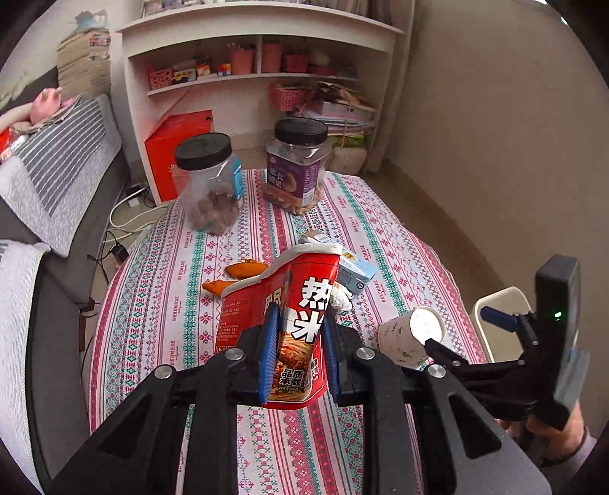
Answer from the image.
In this photo, of pixel 240,360 and pixel 487,166, the more distant one is pixel 487,166.
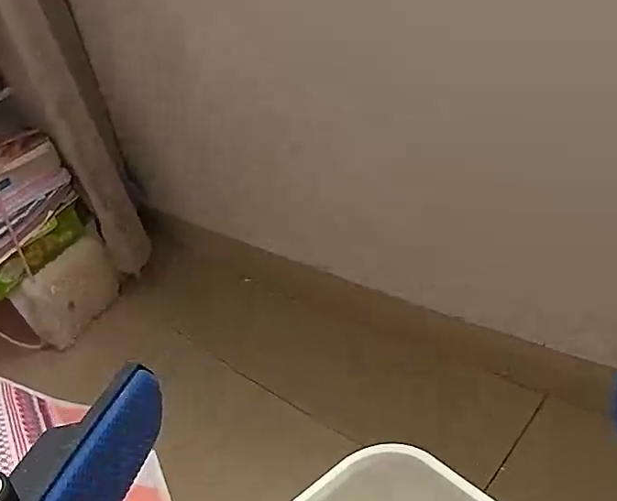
In this photo, of pixel 159,234 and pixel 490,27, the more distant one is pixel 159,234.
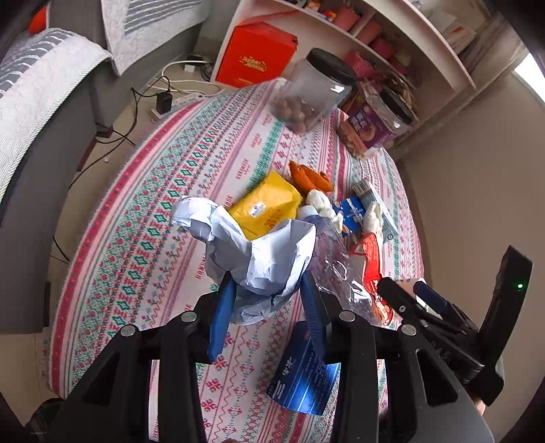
In this photo, of pixel 255,87 and pixel 302,76, the more distant one is pixel 255,87.
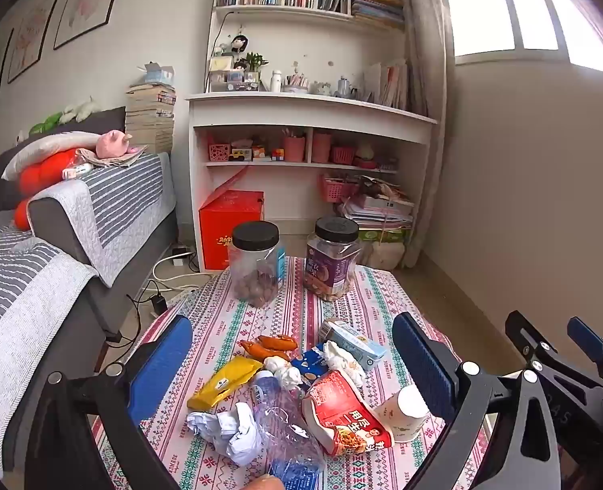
In this photo, of pixel 188,385 and pixel 283,71, the more distant one is pixel 283,71.
